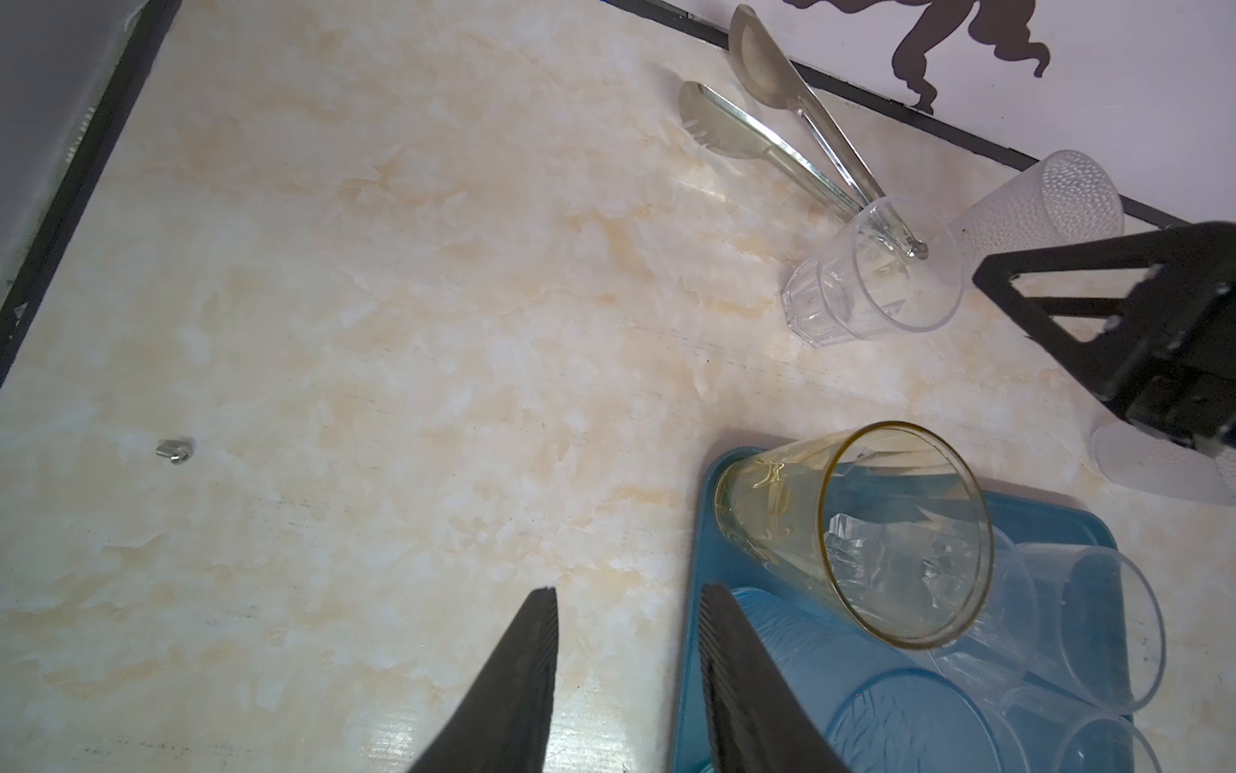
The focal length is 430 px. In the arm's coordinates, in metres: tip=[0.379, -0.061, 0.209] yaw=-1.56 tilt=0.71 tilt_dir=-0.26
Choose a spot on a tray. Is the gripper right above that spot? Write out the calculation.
Tray: pixel (1032, 522)
Where the gripper would land: (557, 519)
Gap right in the picture: about 0.387 m
Gap up in the picture: about -0.013 m
Picture right, in the arm's axes = (cos(yaw), sin(yaw)) = (cos(-1.56), sin(-1.56)) = (0.011, -1.000)
Picture up, in the arm's axes = (-sin(yaw), cos(yaw)) = (1.000, 0.011)
Move = gap right * picture right + gap up * picture up = 0.387 * (0.011, -1.000) + (-0.013) * (1.000, 0.011) = (-0.009, -0.387) m
Target = tip + move = (0.379, -0.061) + (-0.009, -0.387) = (0.370, -0.448) m
Distance to move = sqrt((-0.009)^2 + (-0.387)^2) = 0.387 m
Lined up (within 0.02 m)? 0.387 >= 0.02, so no
